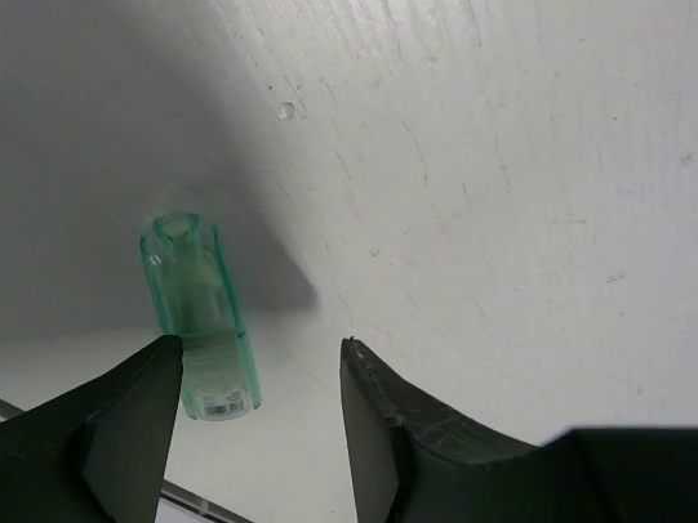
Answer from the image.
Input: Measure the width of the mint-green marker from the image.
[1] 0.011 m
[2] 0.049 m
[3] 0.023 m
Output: 3
